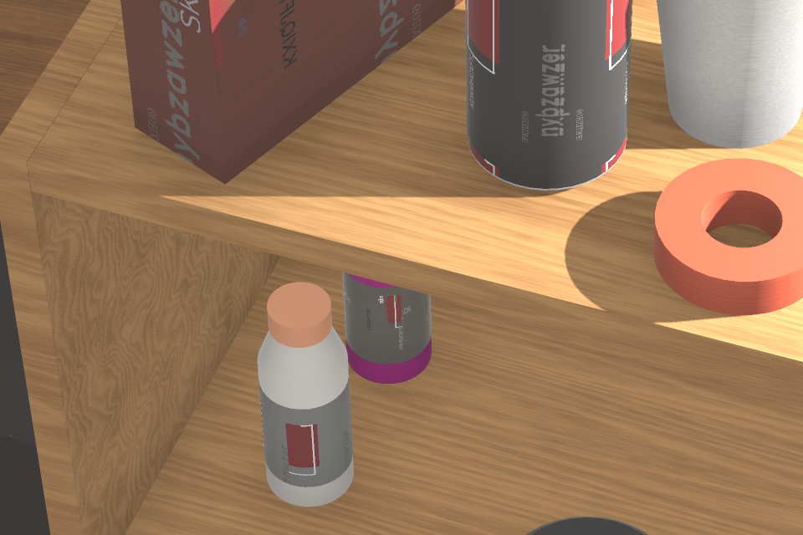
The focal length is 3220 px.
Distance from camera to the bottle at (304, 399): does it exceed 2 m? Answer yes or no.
No.
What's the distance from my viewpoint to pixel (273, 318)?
That's 1.49 m.
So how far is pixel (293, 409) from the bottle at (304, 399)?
Around 0.01 m.
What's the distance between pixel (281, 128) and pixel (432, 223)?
It's about 0.08 m.
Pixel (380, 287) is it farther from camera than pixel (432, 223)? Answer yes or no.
Yes.
